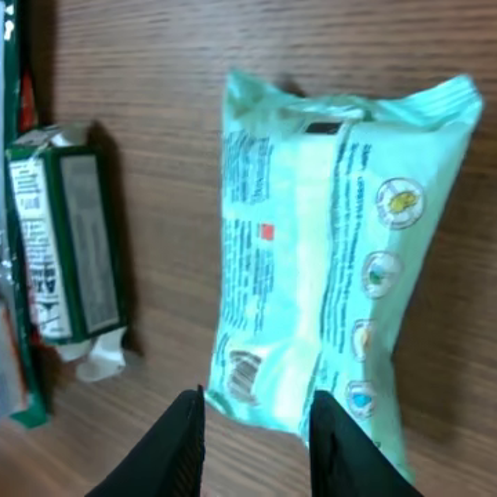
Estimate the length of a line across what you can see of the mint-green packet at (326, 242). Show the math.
Real size ≈ 10.7 cm
Opposite edges: (291, 432), (353, 97)
Size in pixels = √((353 - 291)² + (432 - 97)²) = 341 px
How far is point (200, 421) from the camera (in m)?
0.090
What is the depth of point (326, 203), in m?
0.123
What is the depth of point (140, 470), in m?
0.062
